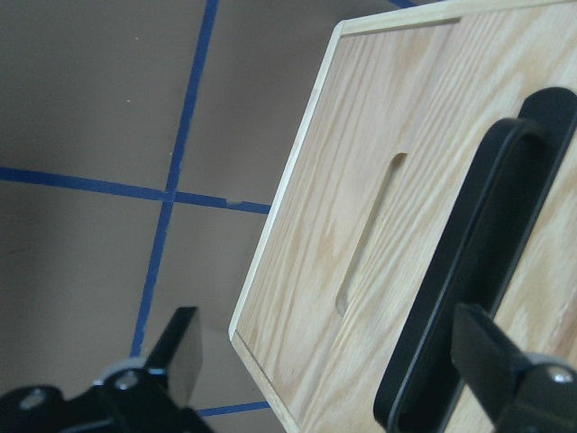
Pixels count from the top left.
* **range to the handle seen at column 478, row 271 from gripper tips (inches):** 3.5
